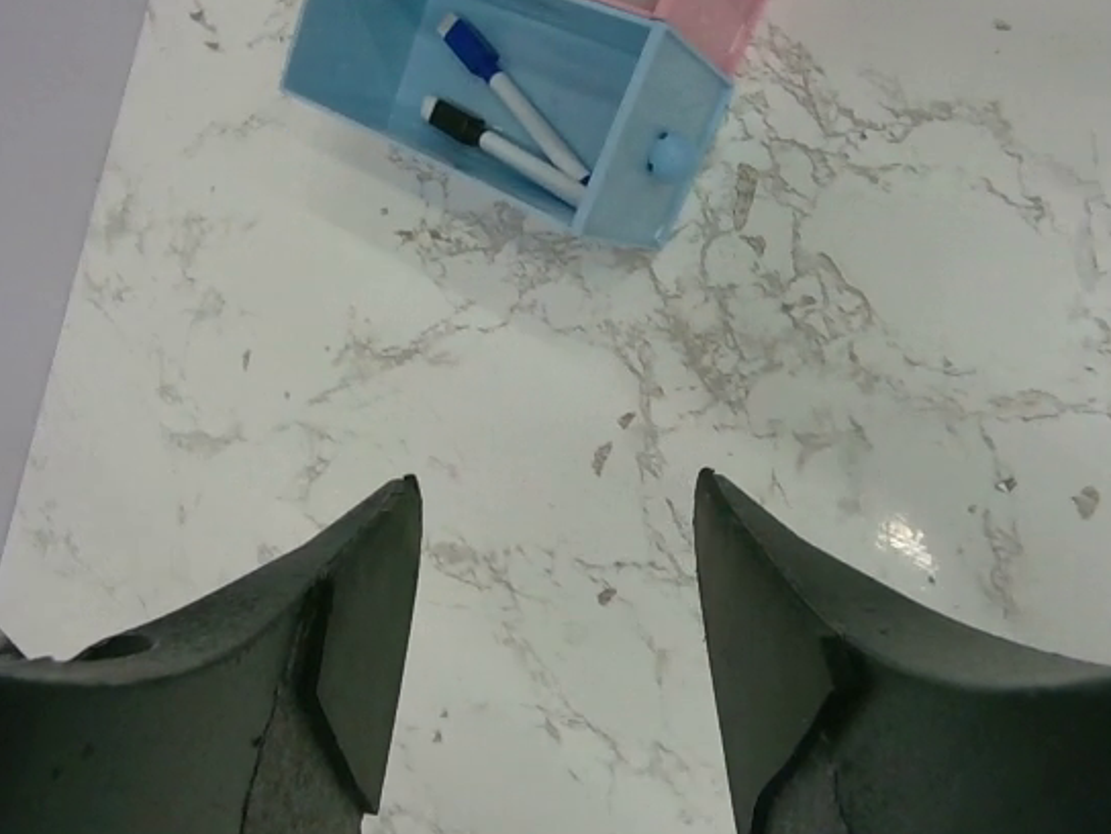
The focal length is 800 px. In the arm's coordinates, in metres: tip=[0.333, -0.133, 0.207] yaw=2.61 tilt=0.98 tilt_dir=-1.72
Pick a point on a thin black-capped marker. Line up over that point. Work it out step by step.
Thin black-capped marker: at (507, 152)
Spot straight below the gripper: (798, 440)
Offset right in the image ≈ -0.121 m
Offset up in the image ≈ 0.126 m
Image right, in the arm's axes = (cos(yaw), sin(yaw)) = (cos(2.61), sin(2.61)) = (-0.862, 0.507)
Image up, in the arm's axes = (-sin(yaw), cos(yaw)) = (-0.507, -0.862)
Move = offset right * image right + offset up * image up = -0.121 * (-0.862, 0.507) + 0.126 * (-0.507, -0.862) = (0.040, -0.170) m
Goal = tip + move = (0.333, -0.133) + (0.040, -0.170) = (0.373, -0.303) m
Length of the move = sqrt(0.040^2 + (-0.170)^2) = 0.175 m
Lined up before moving (within 0.02 m)? 0.175 >= 0.02, so no
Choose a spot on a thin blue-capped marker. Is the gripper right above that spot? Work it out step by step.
Thin blue-capped marker: at (521, 101)
Spot straight below the gripper: (798, 440)
Offset right in the image ≈ -0.115 m
Offset up in the image ≈ 0.150 m
Image right, in the arm's axes = (cos(yaw), sin(yaw)) = (cos(2.61), sin(2.61)) = (-0.862, 0.507)
Image up, in the arm's axes = (-sin(yaw), cos(yaw)) = (-0.507, -0.862)
Move = offset right * image right + offset up * image up = -0.115 * (-0.862, 0.507) + 0.150 * (-0.507, -0.862) = (0.023, -0.188) m
Goal = tip + move = (0.333, -0.133) + (0.023, -0.188) = (0.356, -0.321) m
Length of the move = sqrt(0.023^2 + (-0.188)^2) = 0.189 m
Lined up (within 0.02 m)? 0.189 >= 0.02, so no
